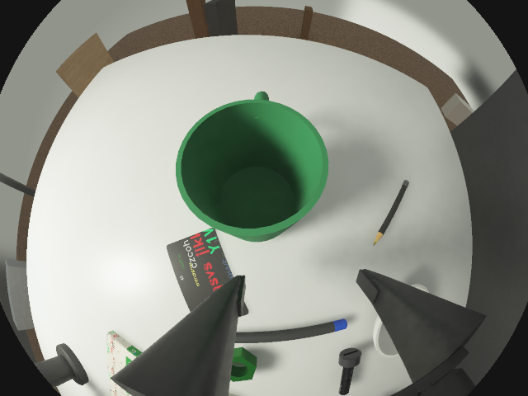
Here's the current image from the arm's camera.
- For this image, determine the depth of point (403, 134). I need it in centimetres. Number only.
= 19.2
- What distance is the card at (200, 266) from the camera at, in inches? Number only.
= 5.7
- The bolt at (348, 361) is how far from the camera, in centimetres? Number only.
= 9.9
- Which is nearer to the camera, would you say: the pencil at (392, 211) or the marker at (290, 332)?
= marker
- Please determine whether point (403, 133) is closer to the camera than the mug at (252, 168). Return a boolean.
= false
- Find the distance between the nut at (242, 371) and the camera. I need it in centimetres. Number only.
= 10.8
